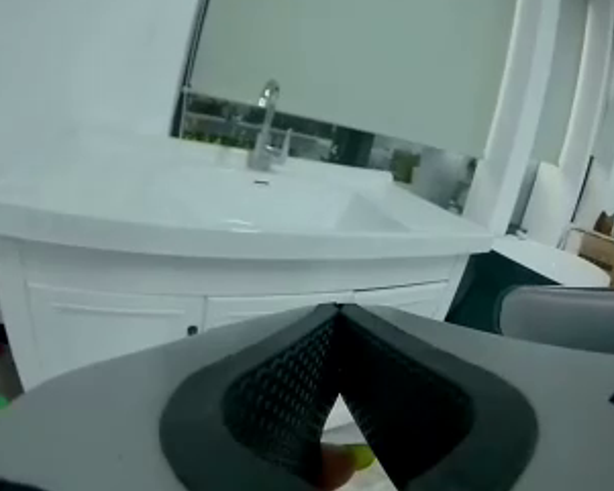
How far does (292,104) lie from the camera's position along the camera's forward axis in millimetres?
1063

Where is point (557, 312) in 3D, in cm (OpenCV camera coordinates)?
(8.2, 2.8, 8.8)

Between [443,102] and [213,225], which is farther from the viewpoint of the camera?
[443,102]

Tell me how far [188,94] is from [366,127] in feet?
2.37

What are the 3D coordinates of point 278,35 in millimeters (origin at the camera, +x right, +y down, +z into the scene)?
(-118, -730, 916)

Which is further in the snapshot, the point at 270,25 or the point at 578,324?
the point at 270,25

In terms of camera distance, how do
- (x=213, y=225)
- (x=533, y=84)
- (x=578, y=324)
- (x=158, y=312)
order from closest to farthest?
(x=578, y=324), (x=213, y=225), (x=158, y=312), (x=533, y=84)

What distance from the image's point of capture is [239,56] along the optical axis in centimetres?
91.4

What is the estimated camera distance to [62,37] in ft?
1.92

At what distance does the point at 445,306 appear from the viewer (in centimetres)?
83.8

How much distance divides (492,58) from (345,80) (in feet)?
3.13

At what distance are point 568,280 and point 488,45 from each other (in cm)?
124.3

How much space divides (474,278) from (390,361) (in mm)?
1324

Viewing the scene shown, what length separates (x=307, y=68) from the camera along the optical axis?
39.65 inches

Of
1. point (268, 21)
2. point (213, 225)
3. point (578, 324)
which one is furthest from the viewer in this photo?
point (268, 21)

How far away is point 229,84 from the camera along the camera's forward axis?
0.95m

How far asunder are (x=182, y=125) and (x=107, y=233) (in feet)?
2.37

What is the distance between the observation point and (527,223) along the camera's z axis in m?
2.24

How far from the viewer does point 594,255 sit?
1636mm

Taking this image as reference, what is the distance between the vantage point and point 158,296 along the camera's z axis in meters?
0.51

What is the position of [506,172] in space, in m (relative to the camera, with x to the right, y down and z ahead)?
(1.096, -0.350, 1.454)

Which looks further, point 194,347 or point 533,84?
point 533,84

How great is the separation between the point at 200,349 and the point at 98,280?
0.48 m
